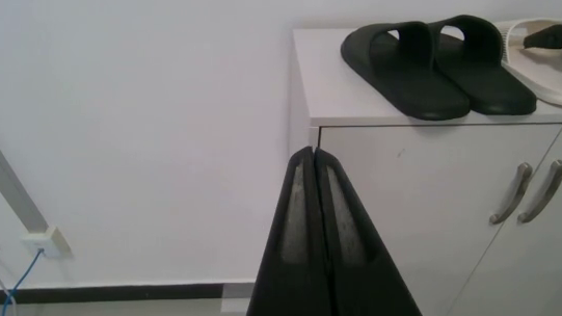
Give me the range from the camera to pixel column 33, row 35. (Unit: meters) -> approximately 0.467 m
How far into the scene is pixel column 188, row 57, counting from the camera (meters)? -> approximately 0.494 m
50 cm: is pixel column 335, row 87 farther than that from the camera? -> no
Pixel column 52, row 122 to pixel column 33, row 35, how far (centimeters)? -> approximately 13.4 cm
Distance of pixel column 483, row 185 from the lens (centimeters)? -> approximately 33.4 cm
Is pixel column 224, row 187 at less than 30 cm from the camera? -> no
